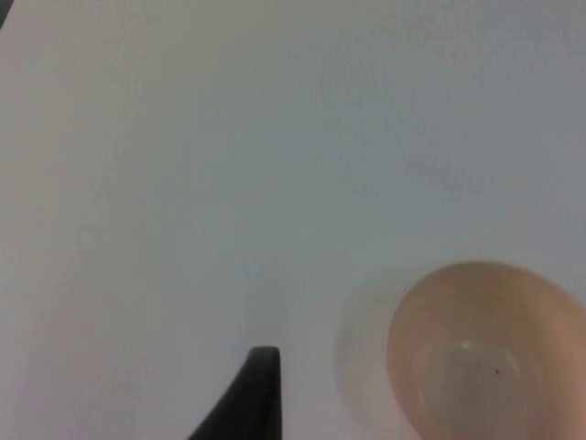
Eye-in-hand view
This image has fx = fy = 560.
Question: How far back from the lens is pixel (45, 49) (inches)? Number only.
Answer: 22.1

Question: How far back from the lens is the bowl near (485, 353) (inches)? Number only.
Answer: 16.5

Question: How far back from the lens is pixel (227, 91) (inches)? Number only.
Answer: 21.5

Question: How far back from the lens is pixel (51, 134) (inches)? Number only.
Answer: 19.9

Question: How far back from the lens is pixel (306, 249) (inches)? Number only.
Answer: 18.0

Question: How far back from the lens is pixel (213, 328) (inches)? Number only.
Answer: 16.5

